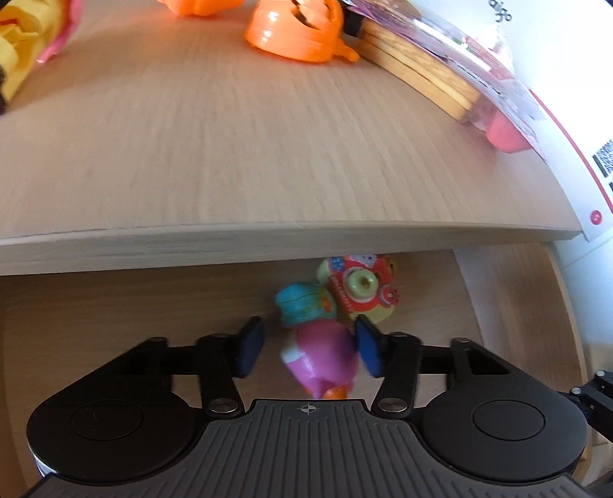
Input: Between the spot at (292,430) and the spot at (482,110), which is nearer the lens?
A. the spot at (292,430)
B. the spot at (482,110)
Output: A
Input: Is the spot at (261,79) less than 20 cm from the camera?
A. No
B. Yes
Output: B
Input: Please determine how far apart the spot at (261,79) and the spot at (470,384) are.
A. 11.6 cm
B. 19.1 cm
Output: A
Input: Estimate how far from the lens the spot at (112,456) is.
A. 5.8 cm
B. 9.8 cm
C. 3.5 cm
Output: C
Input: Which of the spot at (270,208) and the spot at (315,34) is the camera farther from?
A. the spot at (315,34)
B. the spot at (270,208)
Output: A
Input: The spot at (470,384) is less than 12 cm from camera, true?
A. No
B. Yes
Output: B
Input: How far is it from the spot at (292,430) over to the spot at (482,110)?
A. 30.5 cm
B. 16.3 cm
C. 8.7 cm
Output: B
